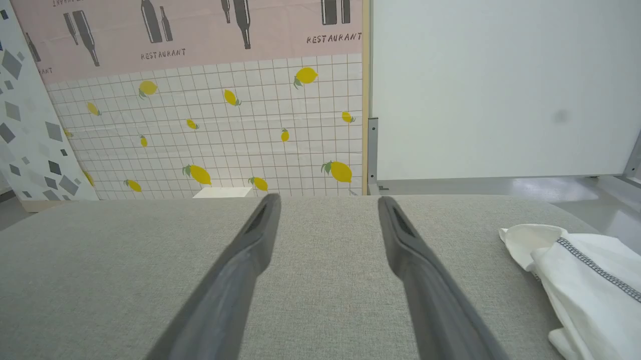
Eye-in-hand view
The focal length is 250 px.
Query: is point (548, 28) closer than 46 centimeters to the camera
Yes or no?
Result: no
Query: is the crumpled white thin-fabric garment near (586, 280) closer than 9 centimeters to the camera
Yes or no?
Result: no
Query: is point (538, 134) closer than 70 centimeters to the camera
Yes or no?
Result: no
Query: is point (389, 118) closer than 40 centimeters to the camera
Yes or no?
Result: no
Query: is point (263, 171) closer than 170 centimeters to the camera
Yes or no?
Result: yes
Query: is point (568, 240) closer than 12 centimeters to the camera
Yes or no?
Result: no
